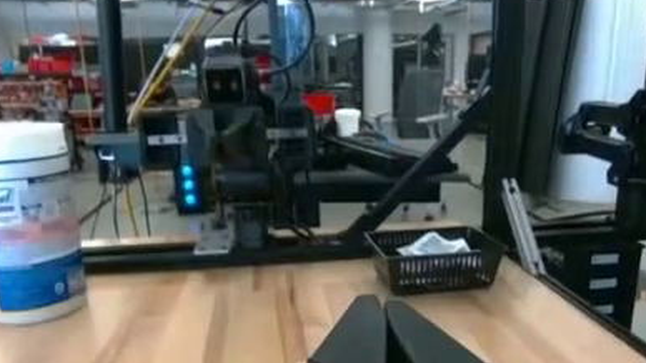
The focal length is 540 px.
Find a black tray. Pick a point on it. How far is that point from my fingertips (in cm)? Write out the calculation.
Where the fingertips would meet: pixel (389, 322), depth: about 11.0 cm
Black tray: pixel (428, 273), depth: about 54.2 cm
Forward = object depth - fingertip depth = 54.2 - 11.0 = 43.2 cm
Right of the fingertips: about 7.9 cm
Down from the fingertips: about 2.7 cm
Distance = sqrt(forward^2 + right^2 + down^2) = sqrt(43.2^2 + 7.9^2 + 2.7^2) = 44.0 cm
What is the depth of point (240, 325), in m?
0.477
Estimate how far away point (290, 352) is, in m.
0.433
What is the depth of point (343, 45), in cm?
369.8
